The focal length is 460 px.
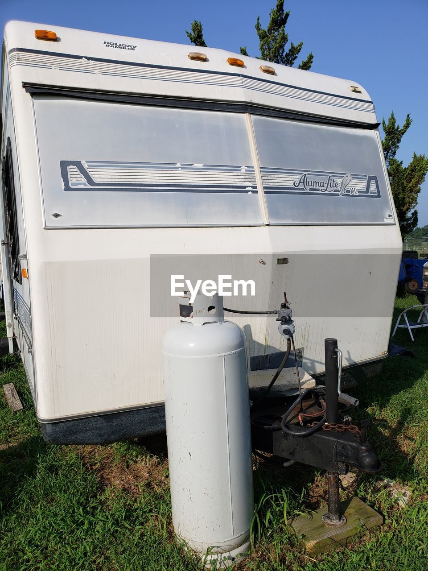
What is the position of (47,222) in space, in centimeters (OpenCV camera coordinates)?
(-96, -36, 267)

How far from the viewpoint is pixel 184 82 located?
3.20 meters

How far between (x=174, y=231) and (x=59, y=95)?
3.58 feet

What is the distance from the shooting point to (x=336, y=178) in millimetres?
3676

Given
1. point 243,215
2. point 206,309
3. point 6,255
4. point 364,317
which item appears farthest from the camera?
point 6,255

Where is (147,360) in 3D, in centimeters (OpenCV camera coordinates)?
(-42, 48, 294)

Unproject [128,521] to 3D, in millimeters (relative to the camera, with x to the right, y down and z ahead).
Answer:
(-553, 1526, 2992)

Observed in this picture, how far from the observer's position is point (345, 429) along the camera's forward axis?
2.79 m

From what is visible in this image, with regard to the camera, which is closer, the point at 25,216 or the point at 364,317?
the point at 25,216

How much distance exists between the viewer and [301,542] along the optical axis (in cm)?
275

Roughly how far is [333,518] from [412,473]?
97cm

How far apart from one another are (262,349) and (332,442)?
0.82 metres

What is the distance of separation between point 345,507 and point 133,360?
67.8 inches

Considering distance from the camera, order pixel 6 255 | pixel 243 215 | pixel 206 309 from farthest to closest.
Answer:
1. pixel 6 255
2. pixel 243 215
3. pixel 206 309

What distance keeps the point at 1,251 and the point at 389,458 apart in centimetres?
466

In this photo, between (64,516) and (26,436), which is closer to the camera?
(64,516)

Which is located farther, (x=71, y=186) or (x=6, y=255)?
(x=6, y=255)

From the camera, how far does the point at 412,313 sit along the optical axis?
373 inches

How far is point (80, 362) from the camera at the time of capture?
2.76 metres

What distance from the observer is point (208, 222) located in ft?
10.0

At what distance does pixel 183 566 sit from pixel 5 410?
301cm

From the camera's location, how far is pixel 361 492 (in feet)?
10.7

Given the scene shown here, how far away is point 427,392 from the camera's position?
484 cm
